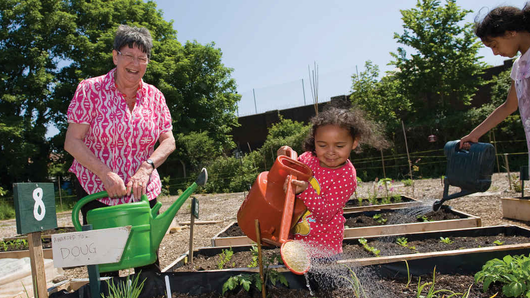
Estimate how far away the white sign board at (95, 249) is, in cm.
130.7
